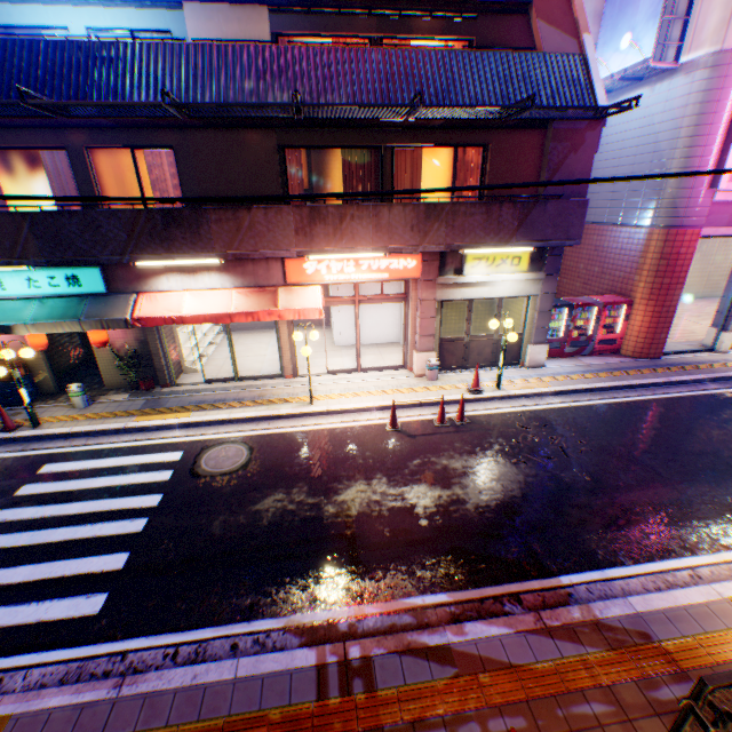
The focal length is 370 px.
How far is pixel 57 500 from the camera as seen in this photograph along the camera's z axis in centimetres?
773

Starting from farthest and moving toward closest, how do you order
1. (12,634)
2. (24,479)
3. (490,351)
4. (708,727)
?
(490,351) → (24,479) → (12,634) → (708,727)

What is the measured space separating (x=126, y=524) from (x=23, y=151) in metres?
9.79

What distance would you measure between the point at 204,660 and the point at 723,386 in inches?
618

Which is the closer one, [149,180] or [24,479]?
[24,479]

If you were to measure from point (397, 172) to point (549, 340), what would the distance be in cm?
788

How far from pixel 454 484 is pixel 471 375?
5.33m

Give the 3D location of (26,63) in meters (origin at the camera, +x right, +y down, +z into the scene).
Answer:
(-7.38, -6.58, 7.96)

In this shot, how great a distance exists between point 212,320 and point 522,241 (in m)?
8.96

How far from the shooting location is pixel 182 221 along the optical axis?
8906 millimetres

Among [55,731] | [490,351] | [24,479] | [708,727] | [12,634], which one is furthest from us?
[490,351]

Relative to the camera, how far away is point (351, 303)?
11930 millimetres

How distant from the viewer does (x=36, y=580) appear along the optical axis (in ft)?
19.9

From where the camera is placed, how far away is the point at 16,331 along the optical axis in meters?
9.70

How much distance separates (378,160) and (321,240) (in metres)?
3.16

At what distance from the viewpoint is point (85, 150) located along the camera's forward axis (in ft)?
30.2

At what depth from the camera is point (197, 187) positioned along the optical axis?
9820mm

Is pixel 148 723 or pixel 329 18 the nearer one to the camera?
pixel 148 723

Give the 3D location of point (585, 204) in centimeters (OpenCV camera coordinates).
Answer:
(601, -444, 1004)

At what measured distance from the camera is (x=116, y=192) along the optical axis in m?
10.0

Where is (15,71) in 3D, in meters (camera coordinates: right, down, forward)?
(-7.56, -6.35, 7.89)

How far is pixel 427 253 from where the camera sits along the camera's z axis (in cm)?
1091
